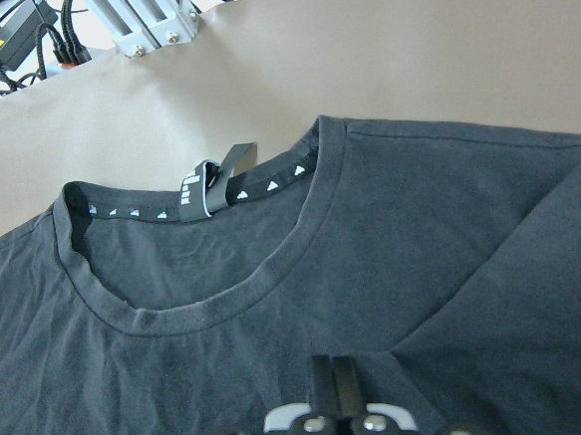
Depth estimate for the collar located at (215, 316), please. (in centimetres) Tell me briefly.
26.4 cm from the camera.
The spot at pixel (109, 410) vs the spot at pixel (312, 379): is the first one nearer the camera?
No.
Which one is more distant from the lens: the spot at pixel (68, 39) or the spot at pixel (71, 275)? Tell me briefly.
That would be the spot at pixel (68, 39).
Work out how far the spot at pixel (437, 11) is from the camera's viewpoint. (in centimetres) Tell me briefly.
I'd estimate 34.3 cm.
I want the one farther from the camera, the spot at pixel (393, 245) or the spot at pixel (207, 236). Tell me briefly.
The spot at pixel (207, 236), I'd say.
